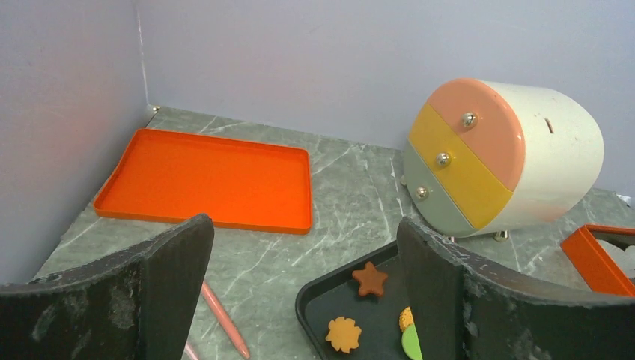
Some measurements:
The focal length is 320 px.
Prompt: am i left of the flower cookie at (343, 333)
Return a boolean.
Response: True

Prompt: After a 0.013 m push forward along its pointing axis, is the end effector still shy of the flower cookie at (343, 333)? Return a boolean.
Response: True

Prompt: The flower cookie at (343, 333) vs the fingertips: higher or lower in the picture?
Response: Lower

